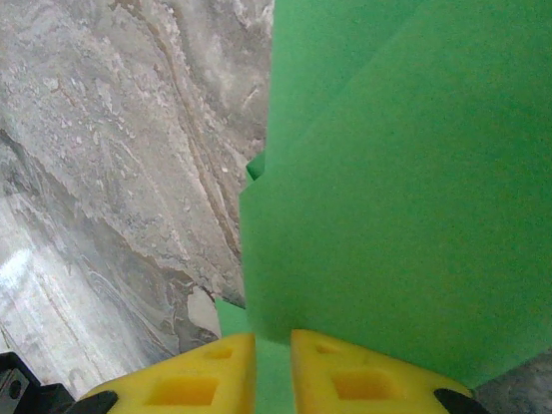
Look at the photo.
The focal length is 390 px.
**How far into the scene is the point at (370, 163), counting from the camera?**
The point at (370, 163) is at a depth of 63 mm.

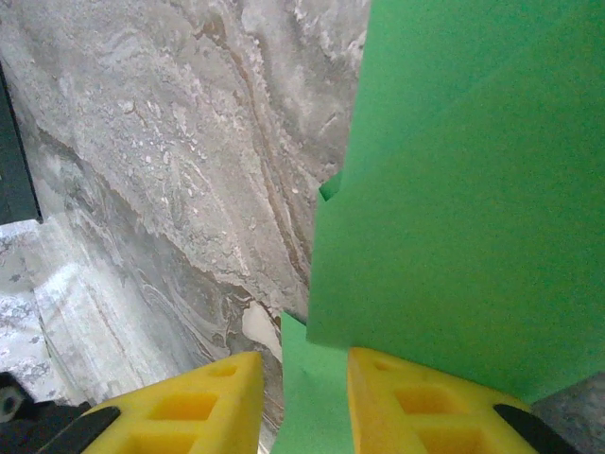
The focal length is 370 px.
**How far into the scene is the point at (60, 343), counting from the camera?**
The point at (60, 343) is at a depth of 491 mm.

